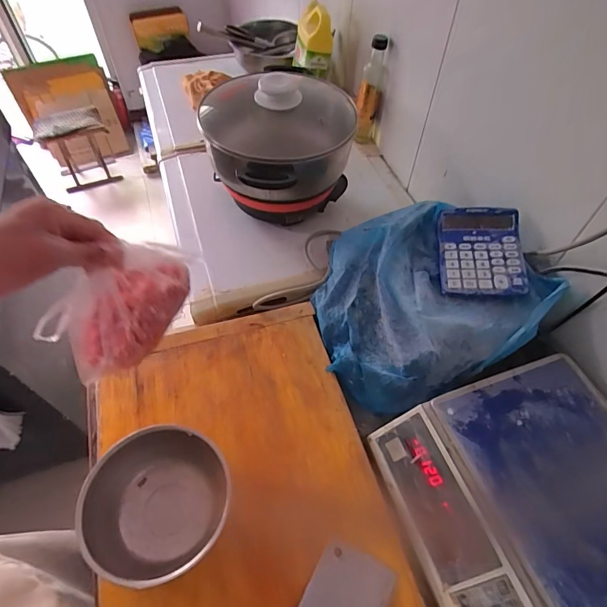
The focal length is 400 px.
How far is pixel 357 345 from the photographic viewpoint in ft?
2.040

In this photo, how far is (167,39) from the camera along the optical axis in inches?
76.59

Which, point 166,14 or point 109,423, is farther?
point 166,14

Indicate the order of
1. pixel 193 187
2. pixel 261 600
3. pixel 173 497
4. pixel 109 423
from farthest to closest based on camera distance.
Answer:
pixel 193 187 → pixel 109 423 → pixel 173 497 → pixel 261 600

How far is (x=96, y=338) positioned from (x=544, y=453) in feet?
1.825

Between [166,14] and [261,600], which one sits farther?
[166,14]

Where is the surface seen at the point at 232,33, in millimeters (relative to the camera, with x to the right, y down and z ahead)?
(-199, -758, 1125)

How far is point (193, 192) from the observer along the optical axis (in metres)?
1.023

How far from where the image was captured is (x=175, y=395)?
0.612 m

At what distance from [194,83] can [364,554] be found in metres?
1.125

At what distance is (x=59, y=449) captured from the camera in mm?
1111

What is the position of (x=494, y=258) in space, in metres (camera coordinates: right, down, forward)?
(0.285, -0.068, 0.598)

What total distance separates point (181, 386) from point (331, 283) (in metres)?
0.290

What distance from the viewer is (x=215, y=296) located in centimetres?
72.6

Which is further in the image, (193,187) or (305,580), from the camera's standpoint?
(193,187)

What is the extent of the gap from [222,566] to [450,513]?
0.282 metres

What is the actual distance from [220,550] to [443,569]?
269 mm

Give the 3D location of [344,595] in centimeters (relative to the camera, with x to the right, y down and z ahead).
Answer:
(4.7, 33.7, 46.2)

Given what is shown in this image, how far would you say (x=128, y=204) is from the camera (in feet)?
7.693

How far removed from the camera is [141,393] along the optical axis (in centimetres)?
61.2

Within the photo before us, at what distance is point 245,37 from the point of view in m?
1.131

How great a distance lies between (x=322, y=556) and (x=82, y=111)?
2.337 meters

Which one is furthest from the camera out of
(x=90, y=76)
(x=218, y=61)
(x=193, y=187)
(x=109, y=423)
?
(x=90, y=76)
